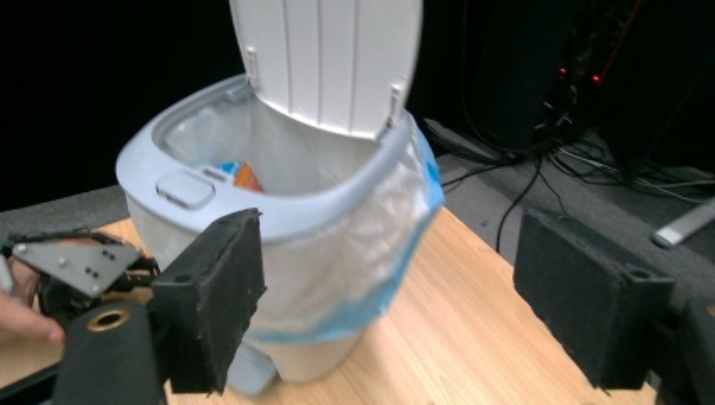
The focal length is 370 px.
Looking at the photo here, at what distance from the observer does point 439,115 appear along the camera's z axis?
71.69 inches

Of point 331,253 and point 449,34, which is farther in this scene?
point 449,34

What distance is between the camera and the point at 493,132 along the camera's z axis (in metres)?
1.729

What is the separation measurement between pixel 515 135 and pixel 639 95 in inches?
20.01

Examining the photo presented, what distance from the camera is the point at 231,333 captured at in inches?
3.03

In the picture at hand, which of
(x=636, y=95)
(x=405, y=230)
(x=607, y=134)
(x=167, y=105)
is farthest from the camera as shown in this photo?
(x=607, y=134)

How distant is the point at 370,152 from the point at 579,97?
185.9cm

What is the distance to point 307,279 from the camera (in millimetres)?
231

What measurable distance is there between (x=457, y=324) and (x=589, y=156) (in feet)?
5.915

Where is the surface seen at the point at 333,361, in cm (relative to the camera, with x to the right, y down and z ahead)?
(-2.5, 16.6, 37.9)

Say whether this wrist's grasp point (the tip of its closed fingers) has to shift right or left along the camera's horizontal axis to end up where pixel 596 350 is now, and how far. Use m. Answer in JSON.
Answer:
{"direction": "right", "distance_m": 0.038}

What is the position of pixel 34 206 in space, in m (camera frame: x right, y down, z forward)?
(-1.205, 0.017, 1.360)

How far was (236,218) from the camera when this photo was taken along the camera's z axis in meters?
0.090

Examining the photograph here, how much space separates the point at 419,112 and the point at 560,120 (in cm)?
70.4

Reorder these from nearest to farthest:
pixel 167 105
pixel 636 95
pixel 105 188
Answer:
pixel 167 105
pixel 105 188
pixel 636 95

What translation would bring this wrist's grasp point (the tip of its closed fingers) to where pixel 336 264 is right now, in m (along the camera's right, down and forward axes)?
(-0.022, 0.034, 0.127)

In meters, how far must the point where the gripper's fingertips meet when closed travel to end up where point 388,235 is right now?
0.139

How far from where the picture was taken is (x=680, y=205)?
1596 millimetres

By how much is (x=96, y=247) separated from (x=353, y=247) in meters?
0.259

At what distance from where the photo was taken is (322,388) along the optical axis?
1.234 feet

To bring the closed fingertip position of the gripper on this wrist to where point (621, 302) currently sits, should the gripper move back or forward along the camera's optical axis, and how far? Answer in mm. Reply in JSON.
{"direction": "back", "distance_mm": 48}

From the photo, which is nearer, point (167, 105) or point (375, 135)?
point (375, 135)

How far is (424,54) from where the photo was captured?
147.2 centimetres

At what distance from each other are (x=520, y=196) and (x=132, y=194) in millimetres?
1639

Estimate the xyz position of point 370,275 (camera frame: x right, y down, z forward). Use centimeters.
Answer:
(0.9, 5.1, 25.5)

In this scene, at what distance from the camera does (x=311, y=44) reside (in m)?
0.296

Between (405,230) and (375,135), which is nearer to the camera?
(405,230)
